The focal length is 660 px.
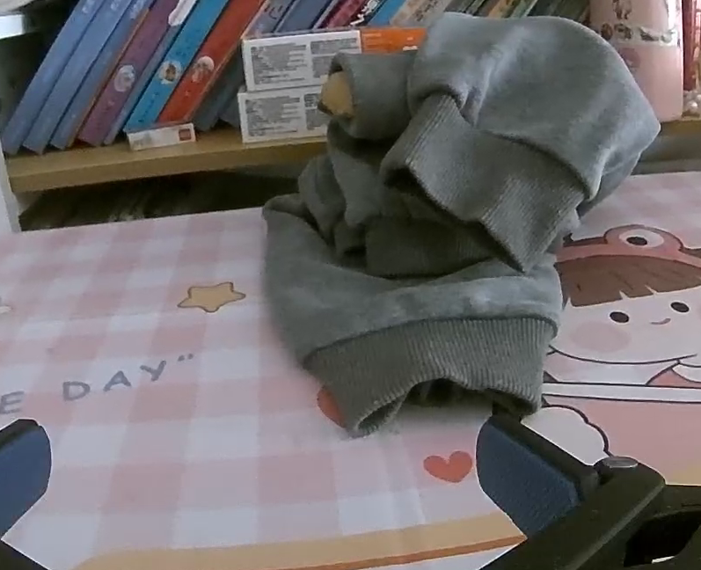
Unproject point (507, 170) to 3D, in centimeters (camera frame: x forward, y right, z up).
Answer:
(30.2, 7.5, 5.3)

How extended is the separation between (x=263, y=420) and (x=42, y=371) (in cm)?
11.4

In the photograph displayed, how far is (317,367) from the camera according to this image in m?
0.262

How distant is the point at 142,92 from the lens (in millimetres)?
502

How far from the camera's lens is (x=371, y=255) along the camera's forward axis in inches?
13.02

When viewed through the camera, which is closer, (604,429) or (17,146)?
(604,429)

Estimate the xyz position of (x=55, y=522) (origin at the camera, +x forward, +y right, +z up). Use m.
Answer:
(0.190, -0.094, -0.079)

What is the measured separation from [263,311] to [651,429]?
18.8 centimetres

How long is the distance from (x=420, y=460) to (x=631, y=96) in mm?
220

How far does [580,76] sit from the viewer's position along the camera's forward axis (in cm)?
31.8

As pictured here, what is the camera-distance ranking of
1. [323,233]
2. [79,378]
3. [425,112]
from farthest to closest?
1. [323,233]
2. [425,112]
3. [79,378]

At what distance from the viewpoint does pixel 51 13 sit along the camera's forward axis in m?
0.523

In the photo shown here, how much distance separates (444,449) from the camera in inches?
8.68

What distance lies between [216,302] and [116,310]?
0.054m

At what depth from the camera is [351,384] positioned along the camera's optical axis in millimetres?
241

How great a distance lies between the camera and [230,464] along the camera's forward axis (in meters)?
0.218

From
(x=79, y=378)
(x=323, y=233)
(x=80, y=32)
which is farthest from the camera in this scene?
(x=80, y=32)

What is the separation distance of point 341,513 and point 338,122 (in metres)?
0.229

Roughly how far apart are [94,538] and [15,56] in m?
0.479

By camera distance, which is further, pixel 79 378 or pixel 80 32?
pixel 80 32

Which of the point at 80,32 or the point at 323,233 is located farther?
the point at 80,32

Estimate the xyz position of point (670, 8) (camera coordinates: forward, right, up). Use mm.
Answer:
(447, 262, 214)

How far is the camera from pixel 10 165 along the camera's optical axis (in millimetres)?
494
